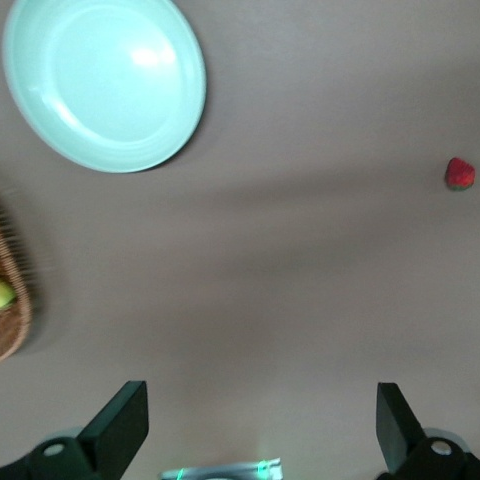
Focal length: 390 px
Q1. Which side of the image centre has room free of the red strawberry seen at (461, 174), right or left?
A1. left

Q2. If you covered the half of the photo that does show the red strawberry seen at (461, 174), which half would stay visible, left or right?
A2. left

